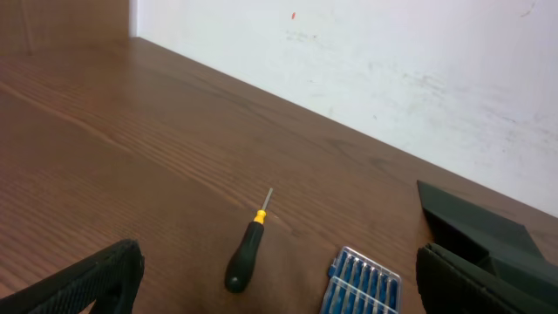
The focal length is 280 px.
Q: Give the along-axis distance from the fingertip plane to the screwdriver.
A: 0.115 m
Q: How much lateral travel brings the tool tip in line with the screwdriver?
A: left by 0.036 m
